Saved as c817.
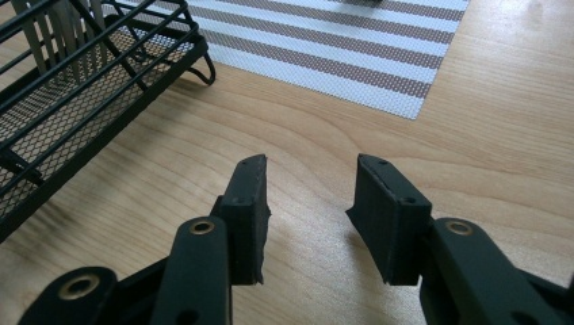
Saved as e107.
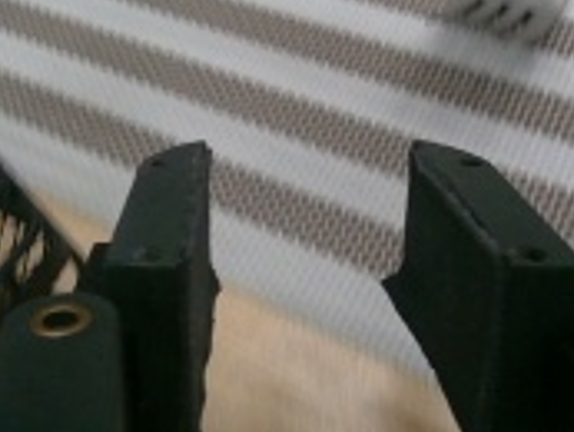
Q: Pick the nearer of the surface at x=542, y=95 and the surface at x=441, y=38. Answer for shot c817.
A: The surface at x=542, y=95 is closest.
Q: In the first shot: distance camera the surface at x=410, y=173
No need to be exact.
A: Roughly 5 inches from the viewpoint.
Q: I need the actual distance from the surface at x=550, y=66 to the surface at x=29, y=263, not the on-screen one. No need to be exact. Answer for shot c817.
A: Best guess: 10 inches.
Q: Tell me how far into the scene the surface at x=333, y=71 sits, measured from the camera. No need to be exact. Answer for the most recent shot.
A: Roughly 7 inches.
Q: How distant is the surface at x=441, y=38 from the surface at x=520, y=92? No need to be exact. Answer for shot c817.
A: It's about 2 inches.
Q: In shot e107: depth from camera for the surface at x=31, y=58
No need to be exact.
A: 7 inches or so.
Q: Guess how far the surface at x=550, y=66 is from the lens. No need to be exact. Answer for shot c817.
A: 6 inches from the camera.
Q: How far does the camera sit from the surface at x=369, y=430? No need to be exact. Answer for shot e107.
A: The camera is 5 inches from the surface at x=369, y=430.
